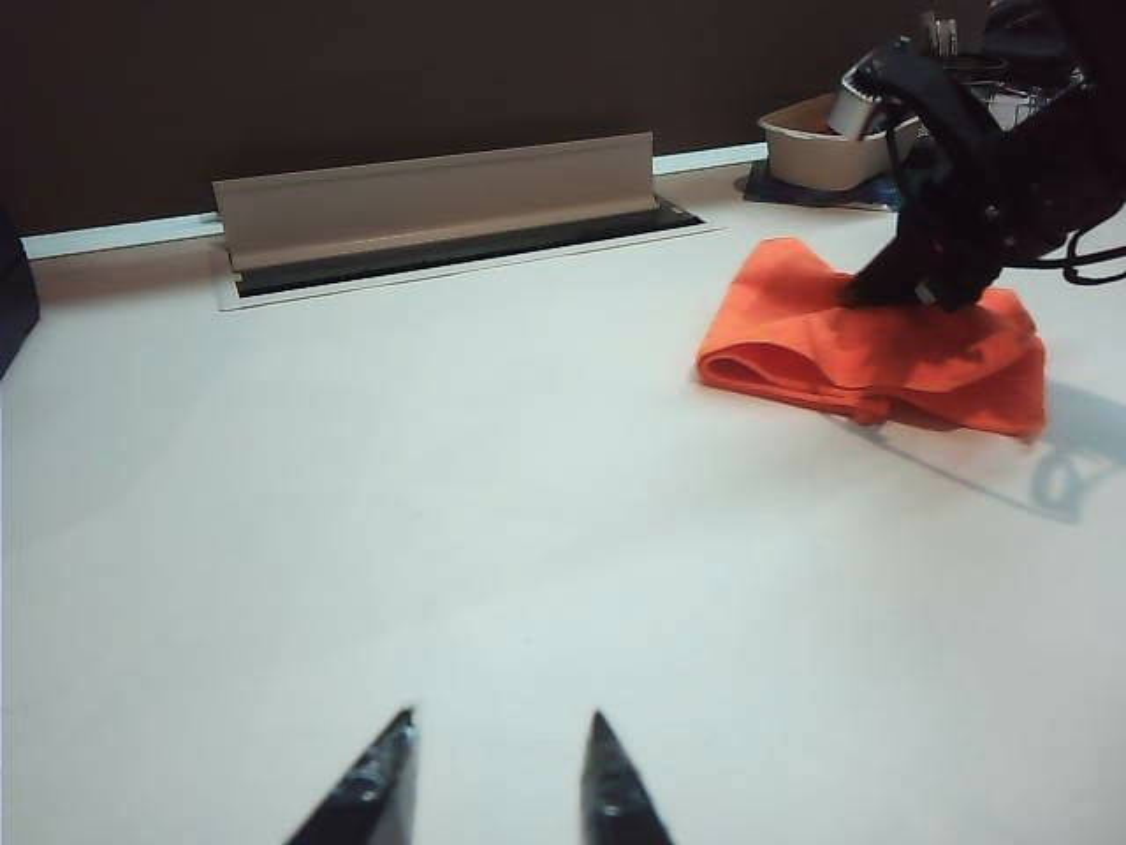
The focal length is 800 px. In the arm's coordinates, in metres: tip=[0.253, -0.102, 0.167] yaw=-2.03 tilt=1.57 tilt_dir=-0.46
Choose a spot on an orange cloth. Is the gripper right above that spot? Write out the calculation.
Orange cloth: pixel (917, 365)
Going straight down, the gripper lands: below the image
Gap right in the image: about 0.173 m
Gap up in the image: about 0.310 m
Image right, in the arm's axes = (cos(yaw), sin(yaw)) = (cos(-2.03), sin(-2.03)) = (-0.443, -0.896)
Image up, in the arm's axes = (-sin(yaw), cos(yaw)) = (0.896, -0.443)
Move = gap right * image right + gap up * image up = 0.173 * (-0.443, -0.896) + 0.310 * (0.896, -0.443) = (0.201, -0.292) m
Target = tip + move = (0.253, -0.102) + (0.201, -0.292) = (0.454, -0.394) m
Length of the move = sqrt(0.201^2 + (-0.292)^2) = 0.354 m
Lined up (within 0.02 m)? 0.354 >= 0.02, so no
